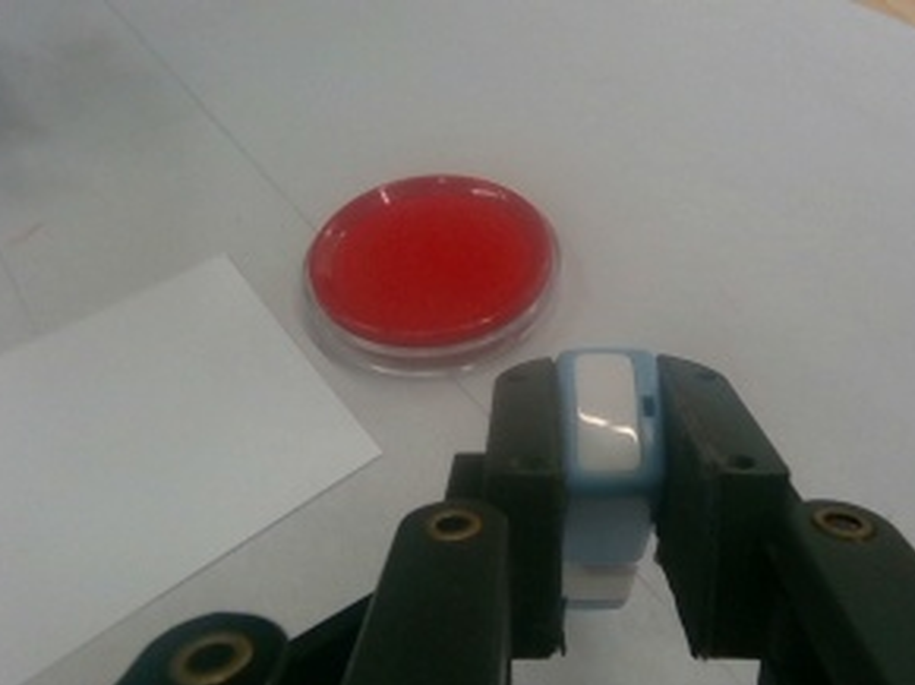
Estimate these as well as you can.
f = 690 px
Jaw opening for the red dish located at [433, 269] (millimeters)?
76mm
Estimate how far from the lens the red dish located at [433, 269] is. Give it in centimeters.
21.2cm
